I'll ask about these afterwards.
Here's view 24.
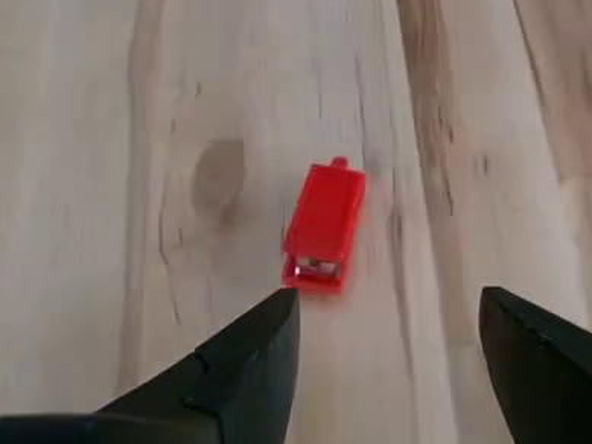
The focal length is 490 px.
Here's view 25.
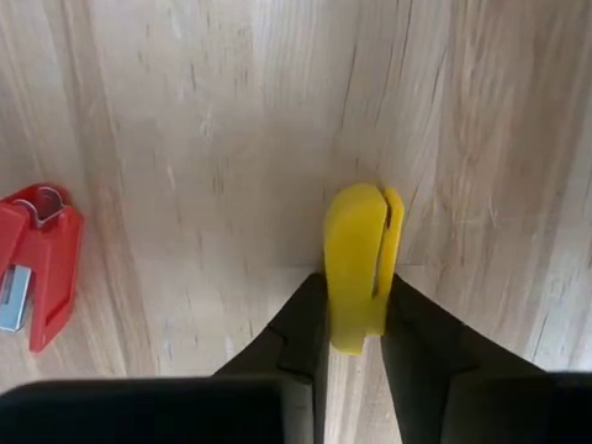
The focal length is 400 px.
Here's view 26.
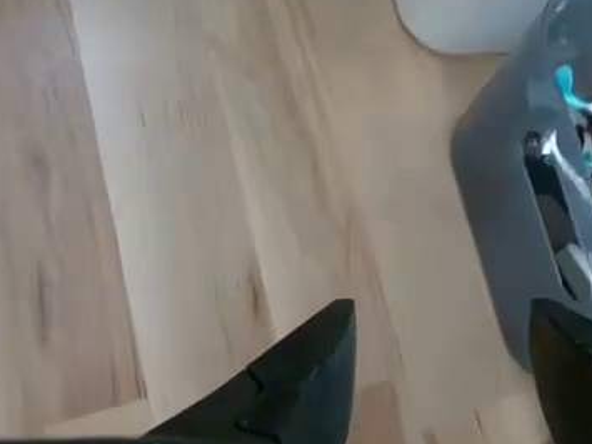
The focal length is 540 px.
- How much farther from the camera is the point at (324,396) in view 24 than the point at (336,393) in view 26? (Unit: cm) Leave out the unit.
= 5.1
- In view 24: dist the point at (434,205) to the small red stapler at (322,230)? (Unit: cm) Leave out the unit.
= 4.4
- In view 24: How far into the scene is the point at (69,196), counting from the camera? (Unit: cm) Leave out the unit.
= 16.6
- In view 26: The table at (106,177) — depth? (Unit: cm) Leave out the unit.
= 19.9
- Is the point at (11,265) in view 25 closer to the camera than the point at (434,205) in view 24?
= Yes.
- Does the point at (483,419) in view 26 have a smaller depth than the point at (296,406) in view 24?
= No.
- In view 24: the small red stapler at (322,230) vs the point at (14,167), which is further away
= point at (14,167)
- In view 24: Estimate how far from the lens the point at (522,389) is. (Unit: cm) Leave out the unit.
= 8.1
